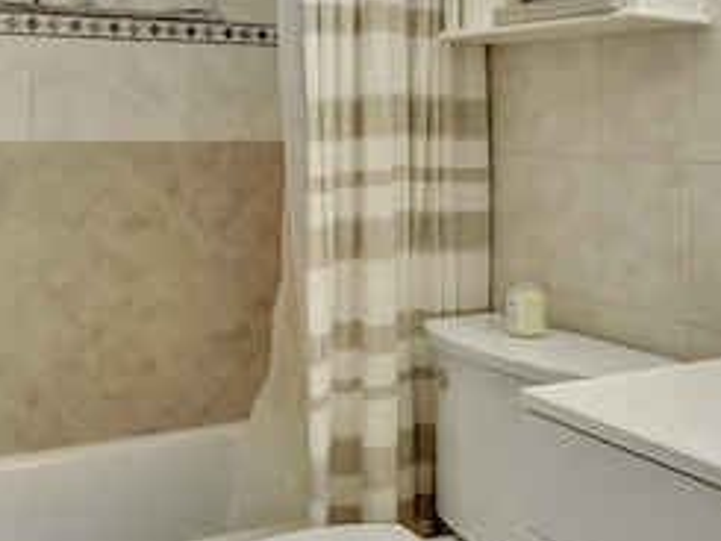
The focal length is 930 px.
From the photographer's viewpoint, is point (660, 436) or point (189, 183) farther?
point (189, 183)

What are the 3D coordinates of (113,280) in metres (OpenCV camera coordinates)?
(-0.60, 0.02, 2.28)

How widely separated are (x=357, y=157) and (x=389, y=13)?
290mm

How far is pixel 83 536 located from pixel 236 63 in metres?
1.18

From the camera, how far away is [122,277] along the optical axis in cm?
229

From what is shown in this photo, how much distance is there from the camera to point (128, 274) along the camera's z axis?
7.54 ft

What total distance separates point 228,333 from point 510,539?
1.03 metres

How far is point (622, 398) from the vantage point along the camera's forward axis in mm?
1089

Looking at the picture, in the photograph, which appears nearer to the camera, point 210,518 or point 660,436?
point 660,436

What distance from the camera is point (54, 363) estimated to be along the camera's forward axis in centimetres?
225

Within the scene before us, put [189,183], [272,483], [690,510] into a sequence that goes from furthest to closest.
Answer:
[189,183] → [272,483] → [690,510]

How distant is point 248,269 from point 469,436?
92cm

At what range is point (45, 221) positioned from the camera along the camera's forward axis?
219cm

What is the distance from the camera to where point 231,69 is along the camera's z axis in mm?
2350

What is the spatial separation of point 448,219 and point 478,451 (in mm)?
474

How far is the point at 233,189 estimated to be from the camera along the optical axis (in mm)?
2396

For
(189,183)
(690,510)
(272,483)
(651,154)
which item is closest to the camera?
(690,510)

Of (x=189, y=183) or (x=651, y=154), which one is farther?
(x=189, y=183)

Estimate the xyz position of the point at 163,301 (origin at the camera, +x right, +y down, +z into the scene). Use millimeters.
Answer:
(-489, 68, 2351)

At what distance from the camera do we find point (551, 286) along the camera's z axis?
181 cm

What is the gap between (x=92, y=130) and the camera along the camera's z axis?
2.21 meters

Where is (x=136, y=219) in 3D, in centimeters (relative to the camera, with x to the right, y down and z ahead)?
(-55, -13, 229)

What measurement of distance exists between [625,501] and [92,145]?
63.5 inches
